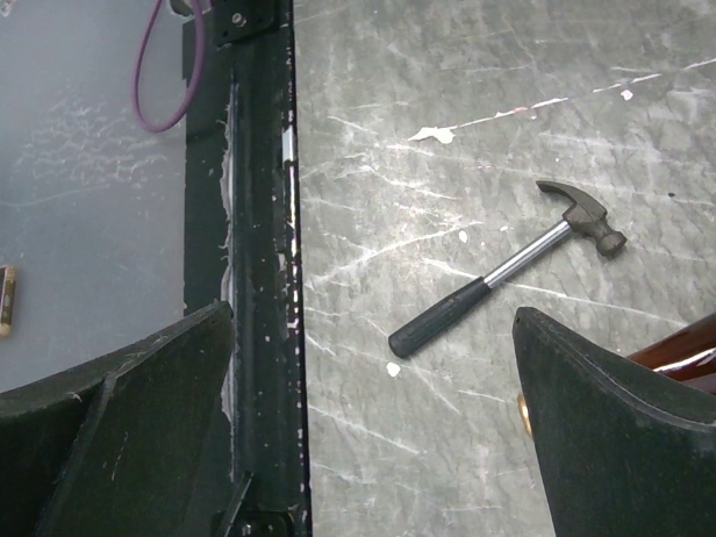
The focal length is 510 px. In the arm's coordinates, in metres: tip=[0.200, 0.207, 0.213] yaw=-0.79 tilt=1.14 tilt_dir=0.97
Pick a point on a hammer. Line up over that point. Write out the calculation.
Hammer: pixel (584, 217)
Where the gripper would land: (502, 348)
Error right in the picture ≈ 0.058 m
Error up in the picture ≈ 0.078 m
Picture right, in the arm's axes = (cos(yaw), sin(yaw)) = (cos(-0.79), sin(-0.79)) = (0.704, -0.710)
Picture up, in the arm's axes = (-sin(yaw), cos(yaw)) = (0.710, 0.704)
Move = error right × picture right + error up × picture up = 0.058 × (0.704, -0.710) + 0.078 × (0.710, 0.704) = (0.096, 0.014) m
New position = tip + move = (0.200, 0.207) + (0.096, 0.014) = (0.296, 0.221) m
Length of the move = √(0.096² + 0.014²) = 0.097 m
Lined up to begin with (within 0.02 m)? 0.097 ≥ 0.02, so no
